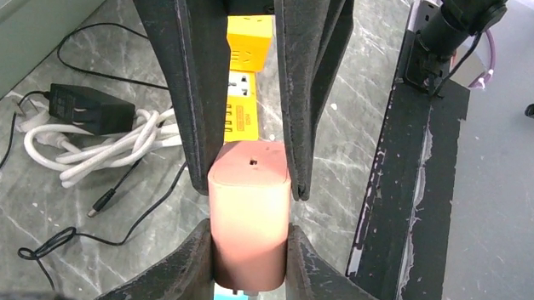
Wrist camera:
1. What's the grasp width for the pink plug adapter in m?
0.025
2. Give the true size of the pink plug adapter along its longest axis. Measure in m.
0.056
